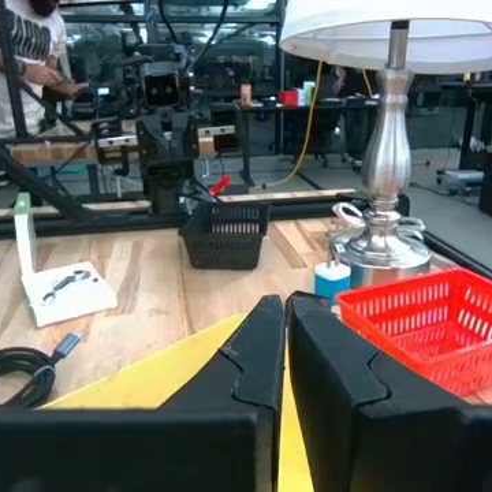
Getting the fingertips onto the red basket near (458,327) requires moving 197 millimetres to the right, 179 millimetres down and 292 millimetres forward.
